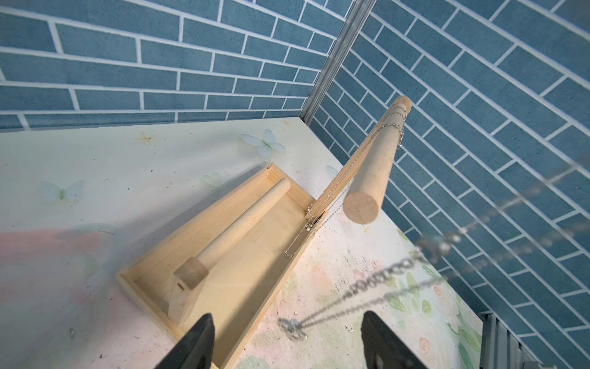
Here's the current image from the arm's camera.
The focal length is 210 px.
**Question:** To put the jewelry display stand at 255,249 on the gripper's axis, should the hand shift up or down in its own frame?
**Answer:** down

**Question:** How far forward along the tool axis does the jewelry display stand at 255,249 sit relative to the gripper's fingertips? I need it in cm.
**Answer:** 20.1 centimetres

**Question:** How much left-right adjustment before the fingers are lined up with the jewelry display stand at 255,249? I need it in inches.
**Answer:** left 2.1 inches

